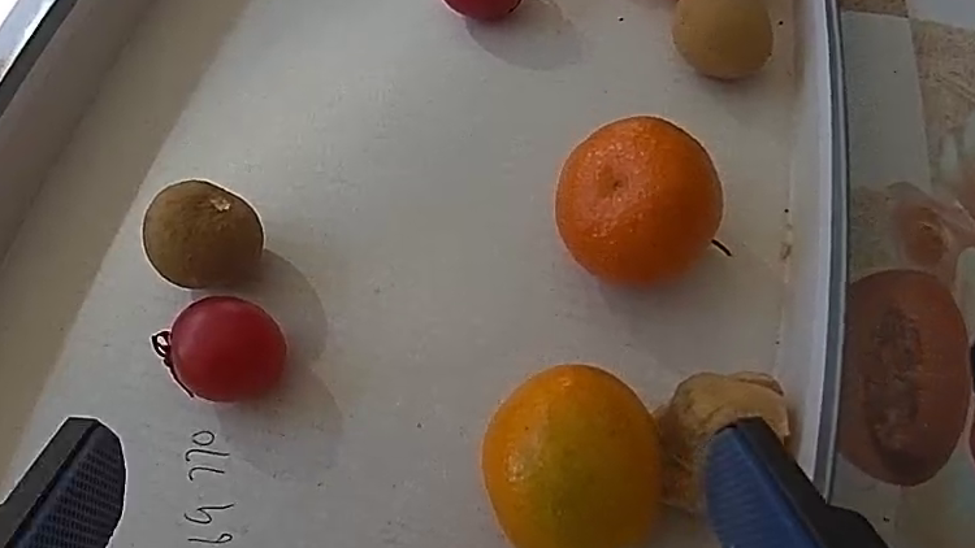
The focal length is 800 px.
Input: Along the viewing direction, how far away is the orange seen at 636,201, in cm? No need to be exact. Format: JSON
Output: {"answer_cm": 15}
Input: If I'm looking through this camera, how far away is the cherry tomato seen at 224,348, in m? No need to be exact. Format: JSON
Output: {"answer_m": 0.16}
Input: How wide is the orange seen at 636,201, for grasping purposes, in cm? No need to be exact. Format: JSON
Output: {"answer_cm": 3}
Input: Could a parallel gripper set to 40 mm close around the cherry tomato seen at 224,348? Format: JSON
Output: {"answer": true}
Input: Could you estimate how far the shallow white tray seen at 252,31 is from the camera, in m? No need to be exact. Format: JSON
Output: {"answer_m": 0.23}
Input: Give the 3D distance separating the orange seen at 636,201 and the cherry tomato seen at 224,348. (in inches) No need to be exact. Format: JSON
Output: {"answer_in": 3}
